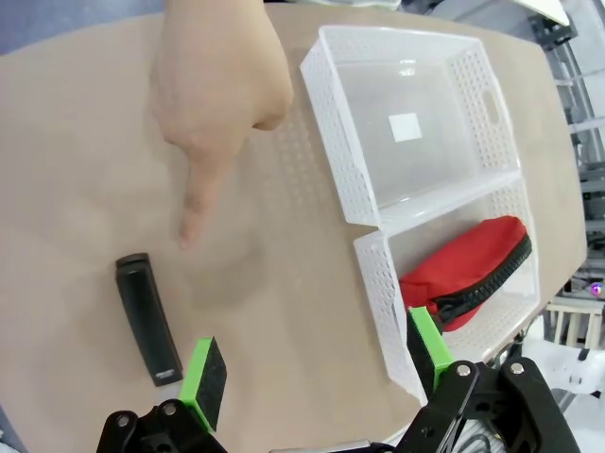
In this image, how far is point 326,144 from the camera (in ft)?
1.21

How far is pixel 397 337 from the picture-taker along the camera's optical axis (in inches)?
13.94

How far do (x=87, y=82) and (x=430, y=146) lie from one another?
1.438ft

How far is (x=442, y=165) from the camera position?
1.542 ft

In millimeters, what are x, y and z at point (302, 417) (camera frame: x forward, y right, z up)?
(360, 7, -214)

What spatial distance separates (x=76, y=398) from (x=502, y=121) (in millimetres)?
646

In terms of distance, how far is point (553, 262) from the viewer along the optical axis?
0.60 m

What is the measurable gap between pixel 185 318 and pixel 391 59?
41.7 centimetres

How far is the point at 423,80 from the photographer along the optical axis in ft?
1.50

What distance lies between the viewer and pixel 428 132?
0.46 meters

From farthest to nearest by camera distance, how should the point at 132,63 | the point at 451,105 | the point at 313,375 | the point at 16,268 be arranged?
the point at 451,105 → the point at 313,375 → the point at 132,63 → the point at 16,268

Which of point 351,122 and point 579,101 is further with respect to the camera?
point 579,101

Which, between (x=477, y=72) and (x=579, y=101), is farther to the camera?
(x=579, y=101)

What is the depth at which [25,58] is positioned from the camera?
213 millimetres

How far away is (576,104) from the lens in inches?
88.39

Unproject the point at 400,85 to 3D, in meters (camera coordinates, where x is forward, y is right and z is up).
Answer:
(0.437, 0.147, 0.209)

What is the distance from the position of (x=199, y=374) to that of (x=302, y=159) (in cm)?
29.2
